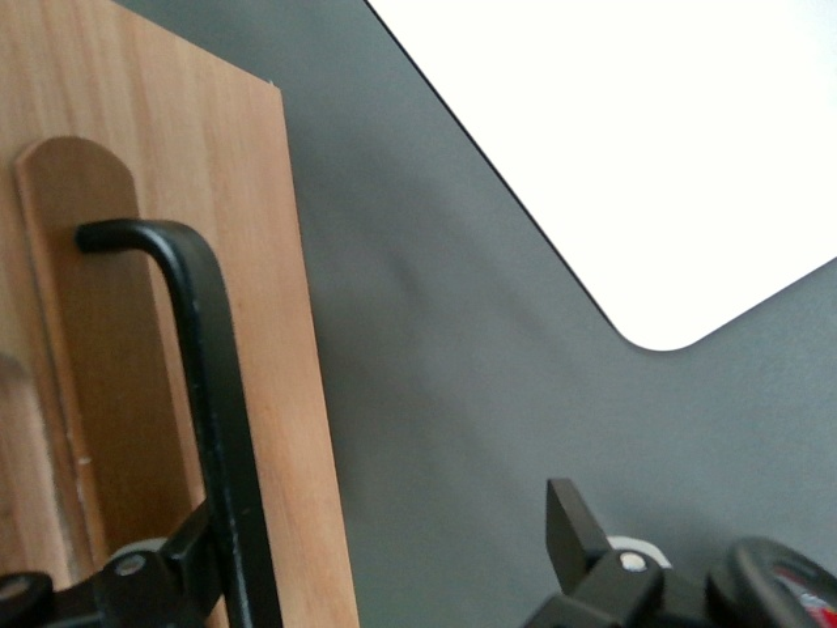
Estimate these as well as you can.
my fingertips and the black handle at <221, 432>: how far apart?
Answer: roughly 0.060 m
